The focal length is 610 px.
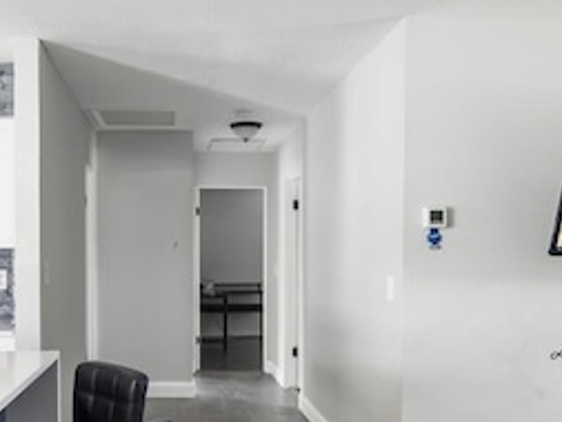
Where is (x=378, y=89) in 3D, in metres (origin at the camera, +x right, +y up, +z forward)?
(0.47, 0.61, 3.35)

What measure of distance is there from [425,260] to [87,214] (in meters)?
3.02

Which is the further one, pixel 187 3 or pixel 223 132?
pixel 223 132

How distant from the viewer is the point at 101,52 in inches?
129

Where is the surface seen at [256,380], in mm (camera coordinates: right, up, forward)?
(-276, -1715, 5989)

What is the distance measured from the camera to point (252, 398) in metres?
5.25

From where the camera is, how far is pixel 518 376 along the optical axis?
297cm

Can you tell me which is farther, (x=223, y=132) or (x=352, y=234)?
(x=223, y=132)

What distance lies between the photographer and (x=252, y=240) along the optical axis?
31.1 feet

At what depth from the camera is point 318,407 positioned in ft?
14.6

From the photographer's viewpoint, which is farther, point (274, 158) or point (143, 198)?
point (274, 158)

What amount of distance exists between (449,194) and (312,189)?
1.89m

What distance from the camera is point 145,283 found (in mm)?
5129

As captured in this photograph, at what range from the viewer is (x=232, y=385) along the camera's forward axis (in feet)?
18.9

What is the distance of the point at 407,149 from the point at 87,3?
62.5 inches

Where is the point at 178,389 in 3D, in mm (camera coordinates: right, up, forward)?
(-909, -1566, 5097)

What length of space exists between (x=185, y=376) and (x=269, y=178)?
2396mm

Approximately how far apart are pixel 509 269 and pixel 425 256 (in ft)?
1.29

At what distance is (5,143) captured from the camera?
131 inches

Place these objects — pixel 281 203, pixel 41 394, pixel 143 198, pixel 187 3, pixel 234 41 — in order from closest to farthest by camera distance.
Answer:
1. pixel 41 394
2. pixel 187 3
3. pixel 234 41
4. pixel 143 198
5. pixel 281 203

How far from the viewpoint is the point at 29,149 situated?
298cm

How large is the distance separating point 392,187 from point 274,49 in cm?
99

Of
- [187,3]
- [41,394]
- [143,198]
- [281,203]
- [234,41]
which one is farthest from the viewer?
[281,203]
